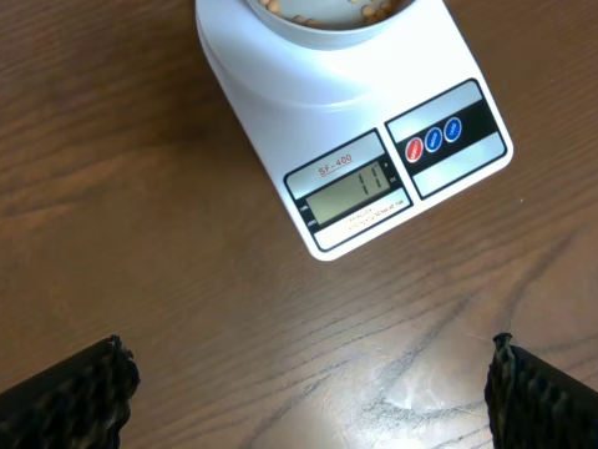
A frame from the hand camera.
Query: How long would a straight line from the LCD display at (351, 190) to the wooden table at (37, 188) be? Tell me briefly.
Result: Just about 8.1 inches.
Query: How far is the wooden table at (37, 188) from me, looking through this camera? Answer in a sentence.
Result: Its depth is about 10.7 inches.
Query: Depth of the spot at (310, 413) from the viewer? Tell me briefly.
Result: Roughly 10.6 inches from the viewpoint.
Query: So how far away from us is the spot at (40, 358) in this picture? Answer in a sentence.
Result: The spot at (40, 358) sits about 10.6 inches away.
Query: What's the depth of the white kitchen scale at (336, 112) in this frame? Tell me briefly.
Result: Approximately 9.9 inches.
